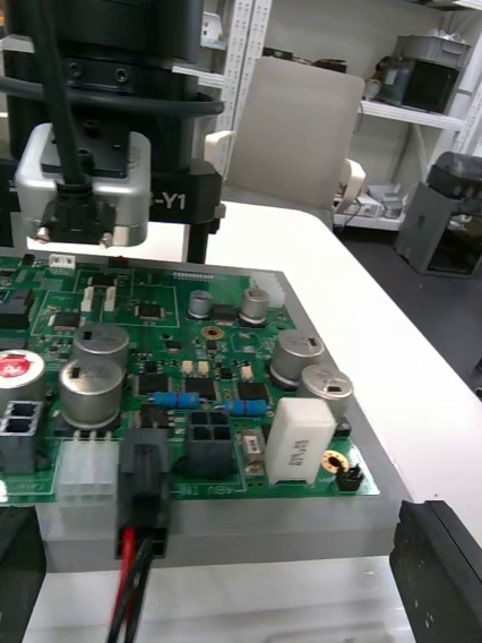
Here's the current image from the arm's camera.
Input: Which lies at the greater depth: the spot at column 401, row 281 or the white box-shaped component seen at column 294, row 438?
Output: spot at column 401, row 281
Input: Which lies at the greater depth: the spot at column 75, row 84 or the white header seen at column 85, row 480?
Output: spot at column 75, row 84
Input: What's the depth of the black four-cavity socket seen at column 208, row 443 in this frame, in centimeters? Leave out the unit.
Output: 11.6
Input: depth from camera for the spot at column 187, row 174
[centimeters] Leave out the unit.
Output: 20.9
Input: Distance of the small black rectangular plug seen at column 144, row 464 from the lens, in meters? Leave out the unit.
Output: 0.107
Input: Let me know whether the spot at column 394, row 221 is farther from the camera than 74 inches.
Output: Yes
